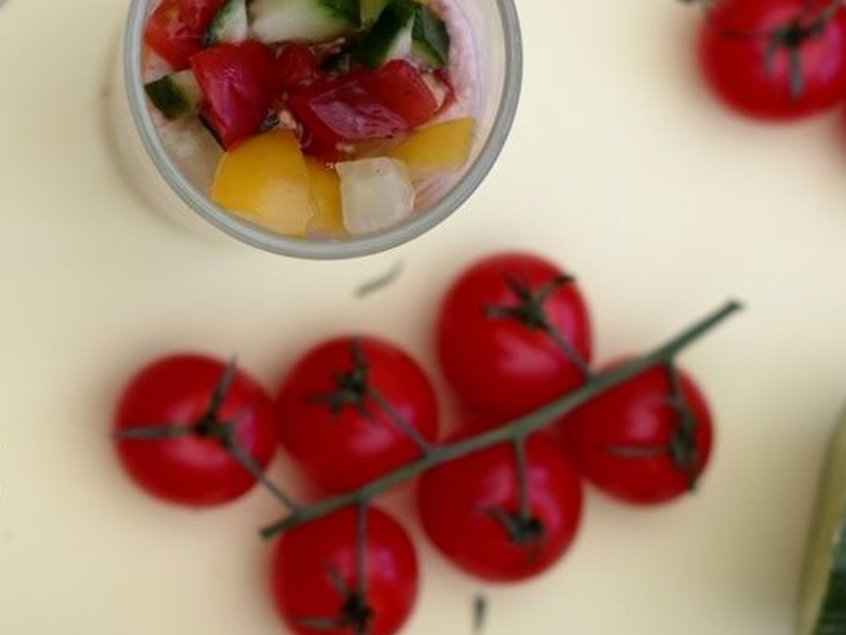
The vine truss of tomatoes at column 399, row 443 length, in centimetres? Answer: 9.7
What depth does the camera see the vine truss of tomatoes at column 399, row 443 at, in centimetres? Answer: 41.7
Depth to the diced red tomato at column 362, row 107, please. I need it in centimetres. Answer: 38.3
